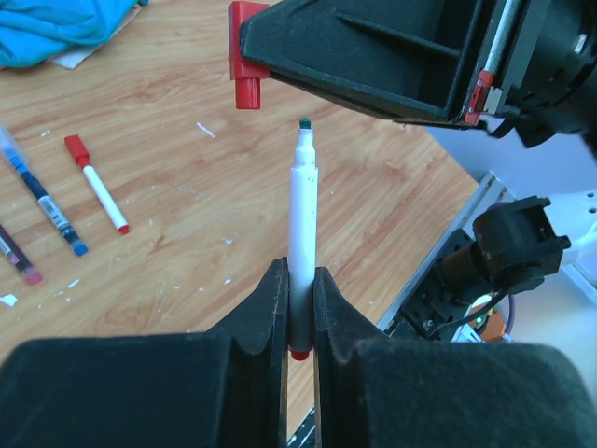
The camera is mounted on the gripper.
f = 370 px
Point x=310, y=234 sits 0.119 m from the camera.
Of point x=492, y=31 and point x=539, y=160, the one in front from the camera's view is point x=492, y=31.
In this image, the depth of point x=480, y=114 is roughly 0.140 m.
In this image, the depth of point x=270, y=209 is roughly 0.410 m.
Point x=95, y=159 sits 0.345 m from the camera.
